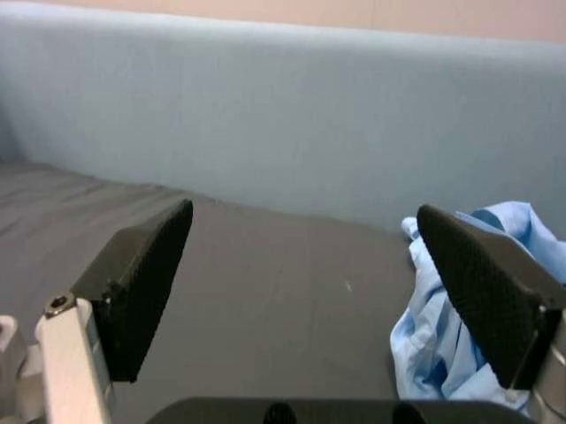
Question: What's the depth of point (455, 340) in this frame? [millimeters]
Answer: From where the picture was taken, point (455, 340) is about 360 millimeters away.

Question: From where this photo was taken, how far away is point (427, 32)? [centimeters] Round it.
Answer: The z-distance from the camera to point (427, 32) is 74 centimeters.

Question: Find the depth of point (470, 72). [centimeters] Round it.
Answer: Seen from the camera, point (470, 72) lies at a depth of 65 centimeters.

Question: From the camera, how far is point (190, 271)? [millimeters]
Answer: Seen from the camera, point (190, 271) lies at a depth of 528 millimeters.

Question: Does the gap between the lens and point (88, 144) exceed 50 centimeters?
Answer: Yes.

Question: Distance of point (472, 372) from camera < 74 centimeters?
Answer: Yes.

